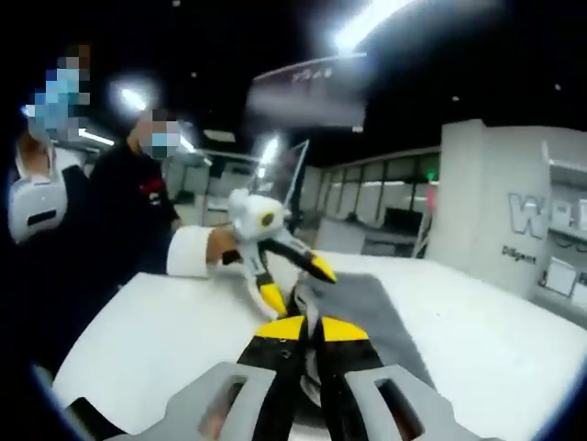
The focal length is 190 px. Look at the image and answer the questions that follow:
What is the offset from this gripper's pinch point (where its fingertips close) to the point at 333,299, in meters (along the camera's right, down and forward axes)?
(0.035, 0.064, 0.187)

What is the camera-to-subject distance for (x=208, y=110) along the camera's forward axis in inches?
115.11

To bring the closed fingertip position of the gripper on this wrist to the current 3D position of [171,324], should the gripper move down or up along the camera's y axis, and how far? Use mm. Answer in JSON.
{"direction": "down", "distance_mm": 66}

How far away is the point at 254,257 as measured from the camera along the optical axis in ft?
0.940

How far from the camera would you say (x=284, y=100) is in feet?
2.184

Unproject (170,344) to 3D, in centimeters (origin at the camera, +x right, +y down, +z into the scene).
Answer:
(-15.2, 12.9, 14.8)

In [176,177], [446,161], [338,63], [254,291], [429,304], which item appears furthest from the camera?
[176,177]

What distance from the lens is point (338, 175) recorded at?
5.985 m

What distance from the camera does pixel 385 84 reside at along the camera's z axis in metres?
2.041

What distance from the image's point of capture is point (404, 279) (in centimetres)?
54.5

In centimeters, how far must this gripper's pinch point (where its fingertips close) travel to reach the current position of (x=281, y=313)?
12.3

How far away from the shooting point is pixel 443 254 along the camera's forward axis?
209.9cm

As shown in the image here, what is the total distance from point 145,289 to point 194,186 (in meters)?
4.425

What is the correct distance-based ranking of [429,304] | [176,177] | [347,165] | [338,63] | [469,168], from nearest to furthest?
[429,304], [338,63], [469,168], [176,177], [347,165]

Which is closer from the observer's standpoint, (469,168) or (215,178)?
(469,168)

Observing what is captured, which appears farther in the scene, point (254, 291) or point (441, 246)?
point (441, 246)

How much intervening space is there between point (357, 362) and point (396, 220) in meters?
3.819

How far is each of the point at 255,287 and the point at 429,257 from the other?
2707 millimetres

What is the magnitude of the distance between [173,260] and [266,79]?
868mm

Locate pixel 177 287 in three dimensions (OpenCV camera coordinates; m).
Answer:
(-0.223, 0.101, 0.273)

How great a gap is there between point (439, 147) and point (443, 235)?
1890 mm

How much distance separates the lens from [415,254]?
247.7cm

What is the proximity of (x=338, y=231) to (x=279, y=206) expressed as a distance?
2265mm

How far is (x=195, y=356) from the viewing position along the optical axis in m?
0.150

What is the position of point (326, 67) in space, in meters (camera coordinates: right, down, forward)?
(0.078, -0.613, 0.550)

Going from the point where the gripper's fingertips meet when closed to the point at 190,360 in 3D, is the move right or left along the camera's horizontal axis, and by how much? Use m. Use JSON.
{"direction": "left", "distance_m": 0.131}

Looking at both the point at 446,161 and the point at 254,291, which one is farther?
the point at 446,161
